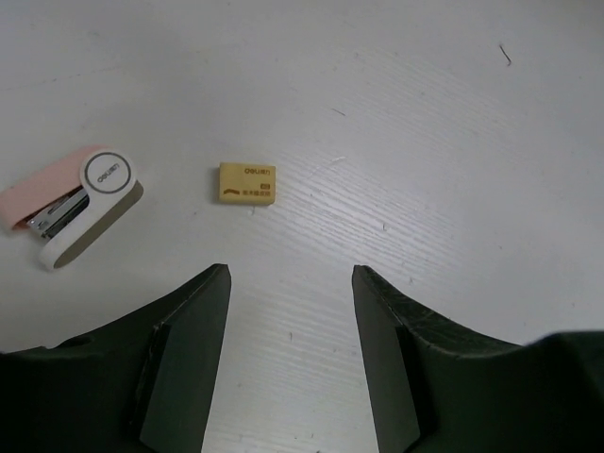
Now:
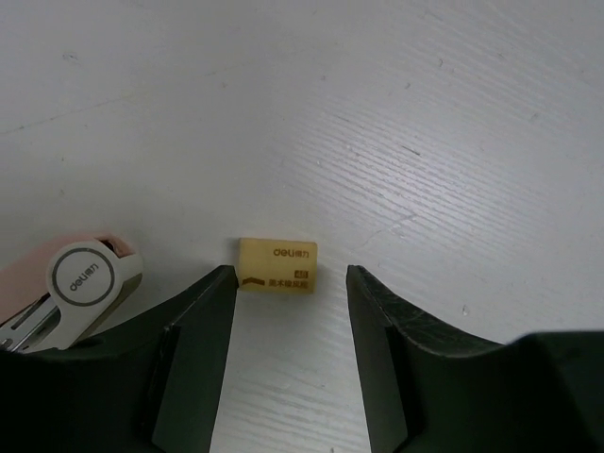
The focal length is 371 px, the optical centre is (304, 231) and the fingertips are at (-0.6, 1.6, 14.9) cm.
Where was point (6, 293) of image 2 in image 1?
[47, 184]
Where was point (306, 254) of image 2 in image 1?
[268, 172]
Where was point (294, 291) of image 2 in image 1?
[261, 199]
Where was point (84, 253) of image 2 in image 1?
[109, 156]
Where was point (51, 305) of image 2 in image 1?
[79, 196]
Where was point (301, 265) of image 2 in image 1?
[265, 180]
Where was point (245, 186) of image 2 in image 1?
[222, 130]
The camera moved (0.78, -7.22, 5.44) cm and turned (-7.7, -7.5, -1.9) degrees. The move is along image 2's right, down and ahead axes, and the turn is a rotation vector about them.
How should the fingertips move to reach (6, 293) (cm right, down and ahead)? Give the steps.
Same point in image 1: (47, 184)
Lens distortion: small
Corrected for the turn = (47, 184) rotated by (7.7, 7.5, 1.9) degrees = (110, 130)
Shift in y = 130 - 293 = -163 px
Pixels from centre = 130 - 231 = -101 px
Depth = (focal length * move down - pixels from centre * move ahead) / shift = (371 * (-7.22) - (-101) * 5.44) / (-163) = (-2678.62 - (-549.44)) / (-163) = -2129.18 / (-163) = 13.1 cm
Right of the camera ~ -10.7 cm
Down from the camera ~ 2.2 cm
Offset = (right, down, depth) - fingertips = (-10.7, 2.2, 13.1) - (-0.6, 1.6, 14.9) = (-10.1, 0.6, -1.8) cm
Between the fingers? no
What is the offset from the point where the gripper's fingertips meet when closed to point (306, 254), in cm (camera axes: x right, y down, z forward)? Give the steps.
Same point in image 1: (268, 172)
Lens distortion: small
Corrected for the turn = (268, 172) rotated by (7.7, 7.5, 1.9) degrees = (319, 119)
Shift in y = 119 - 254 = -135 px
Pixels from centre = 119 - 231 = -112 px
Depth = (focal length * move down - pixels from centre * move ahead) / shift = (371 * (-7.22) - (-112) * 5.44) / (-135) = (-2678.62 - (-609.28)) / (-135) = -2069.34 / (-135) = 15.3 cm
Right of the camera = (x - centre x) * depth / focal length = (306 - 304) * 15.3 / 371 = 0.1 cm
Down from the camera = (y - centre y) * depth / focal length = (254 - 231) * 15.3 / 371 = 0.9 cm
Offset = (right, down, depth) - fingertips = (0.1, 0.9, 15.3) - (-0.6, 1.6, 14.9) = (0.7, -0.7, 0.4) cm
Between the fingers? maybe
